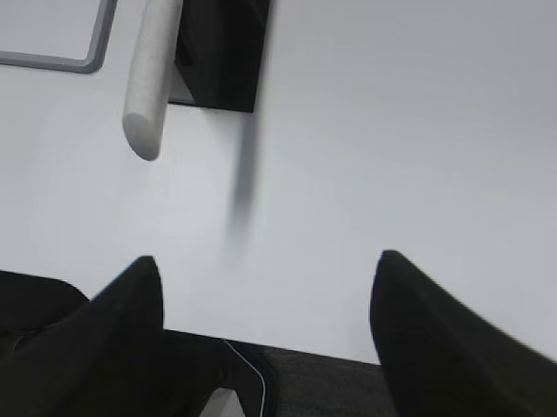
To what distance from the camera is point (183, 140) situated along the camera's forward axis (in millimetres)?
390

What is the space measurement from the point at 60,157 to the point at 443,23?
346mm

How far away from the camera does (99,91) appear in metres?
0.400

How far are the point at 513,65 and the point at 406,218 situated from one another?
159 mm

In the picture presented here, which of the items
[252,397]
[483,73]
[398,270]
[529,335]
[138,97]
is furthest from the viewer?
[252,397]

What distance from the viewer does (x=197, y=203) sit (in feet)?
1.250

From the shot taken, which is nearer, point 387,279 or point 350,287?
point 387,279

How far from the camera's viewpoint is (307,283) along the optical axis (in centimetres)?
36.8

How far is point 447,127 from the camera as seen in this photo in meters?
0.383

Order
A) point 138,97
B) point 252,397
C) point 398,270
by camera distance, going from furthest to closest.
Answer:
point 252,397 → point 138,97 → point 398,270

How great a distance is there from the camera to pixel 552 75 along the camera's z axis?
387 mm

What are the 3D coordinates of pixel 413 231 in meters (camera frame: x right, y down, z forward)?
(0.108, 0.018, 0.371)

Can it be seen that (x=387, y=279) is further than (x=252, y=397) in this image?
No

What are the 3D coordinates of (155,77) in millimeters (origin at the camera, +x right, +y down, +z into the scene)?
(-65, -69, 244)

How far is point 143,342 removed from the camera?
0.105m

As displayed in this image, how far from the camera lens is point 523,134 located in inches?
14.95

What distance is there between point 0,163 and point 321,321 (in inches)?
11.75

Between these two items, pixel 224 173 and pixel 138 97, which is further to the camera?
pixel 224 173

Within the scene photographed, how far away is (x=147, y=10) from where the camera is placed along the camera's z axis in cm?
25.3

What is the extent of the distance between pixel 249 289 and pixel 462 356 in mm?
301

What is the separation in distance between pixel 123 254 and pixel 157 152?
15.4cm

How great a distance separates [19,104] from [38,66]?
0.037 m

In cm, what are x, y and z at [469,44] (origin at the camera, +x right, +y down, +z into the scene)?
(16.2, -13.9, 39.4)
